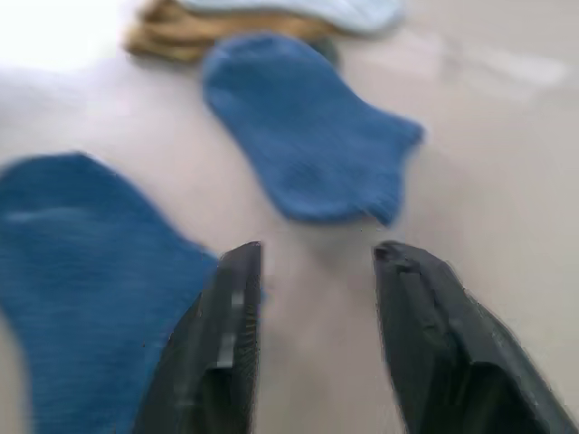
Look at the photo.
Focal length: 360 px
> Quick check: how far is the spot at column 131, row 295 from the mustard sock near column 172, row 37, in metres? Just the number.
0.218
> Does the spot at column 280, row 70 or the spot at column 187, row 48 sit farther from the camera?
spot at column 187, row 48
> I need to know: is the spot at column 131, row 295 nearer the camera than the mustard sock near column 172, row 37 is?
yes
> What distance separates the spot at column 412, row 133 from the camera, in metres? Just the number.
0.186
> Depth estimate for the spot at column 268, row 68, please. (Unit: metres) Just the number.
0.214
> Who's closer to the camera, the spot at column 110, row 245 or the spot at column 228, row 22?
spot at column 110, row 245
